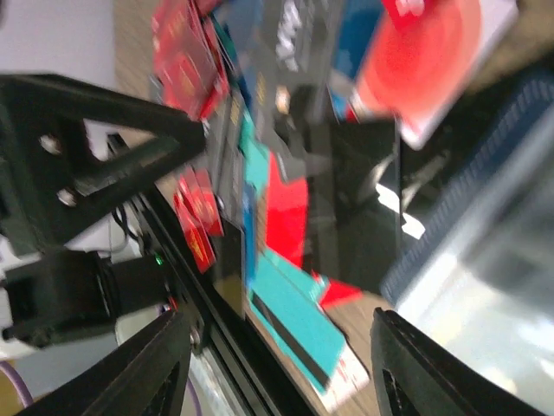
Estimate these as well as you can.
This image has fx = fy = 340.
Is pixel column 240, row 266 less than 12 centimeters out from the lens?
no
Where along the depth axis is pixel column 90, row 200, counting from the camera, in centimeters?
It's roughly 13.8 centimeters from the lens.
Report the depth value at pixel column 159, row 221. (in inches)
Pixel column 159, row 221 sits about 15.9 inches away.
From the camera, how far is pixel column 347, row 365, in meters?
Looks like 0.190 meters.
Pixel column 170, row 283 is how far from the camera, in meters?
0.378 meters from the camera.
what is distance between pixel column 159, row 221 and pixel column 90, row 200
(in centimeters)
That's roughly 27.4 centimeters.
